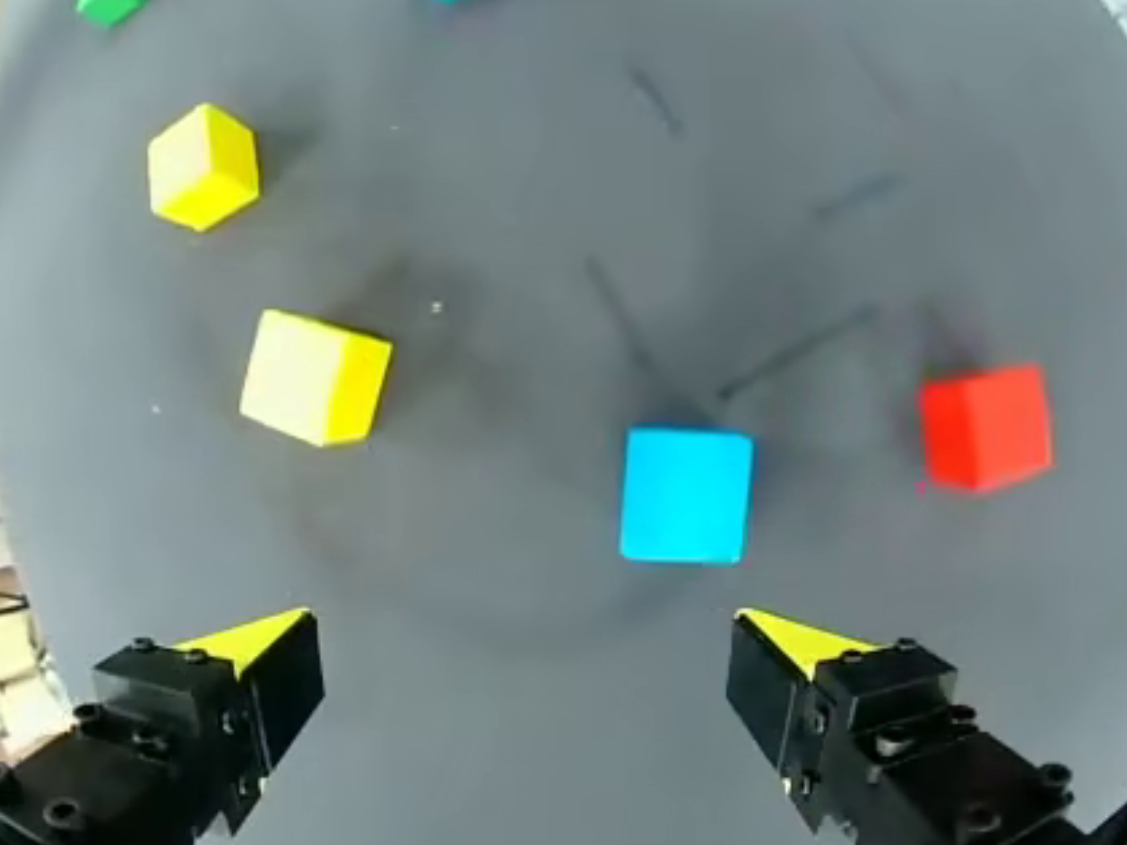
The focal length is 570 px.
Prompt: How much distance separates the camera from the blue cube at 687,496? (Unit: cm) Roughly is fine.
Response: about 13 centimetres

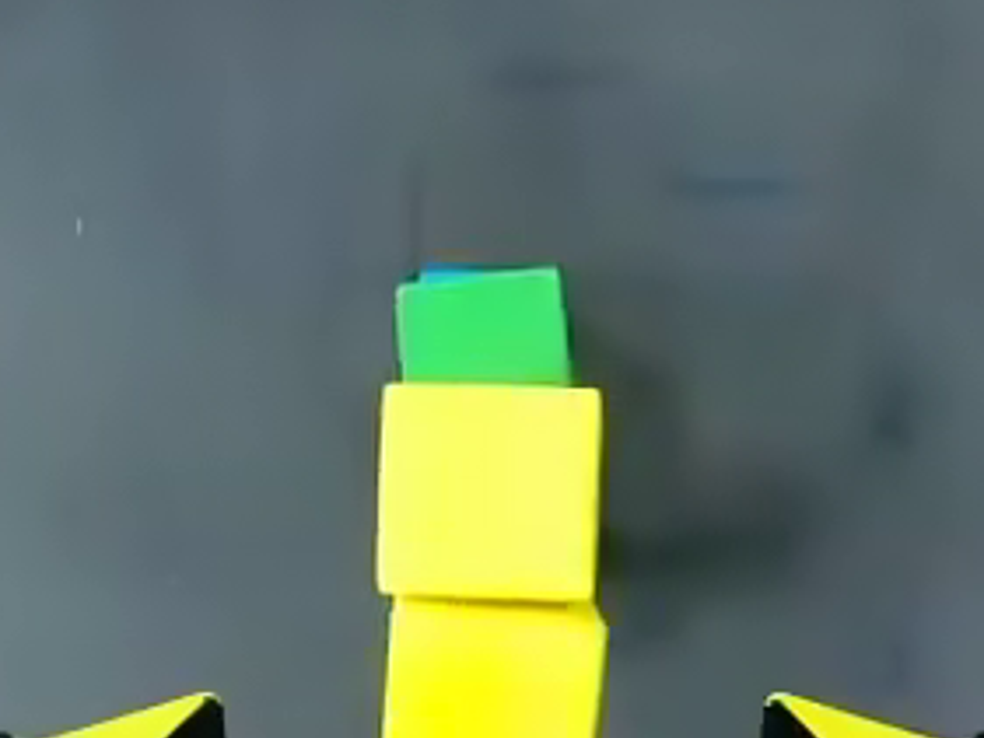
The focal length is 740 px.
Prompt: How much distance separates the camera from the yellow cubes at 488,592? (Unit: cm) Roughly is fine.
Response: about 10 centimetres

